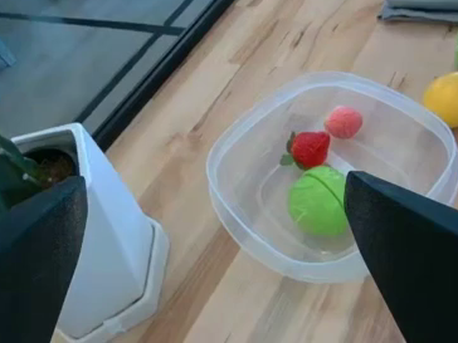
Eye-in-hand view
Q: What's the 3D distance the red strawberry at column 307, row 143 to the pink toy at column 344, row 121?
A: 44 millimetres
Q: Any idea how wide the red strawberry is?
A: 34 millimetres
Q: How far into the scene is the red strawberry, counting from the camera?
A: 354 millimetres
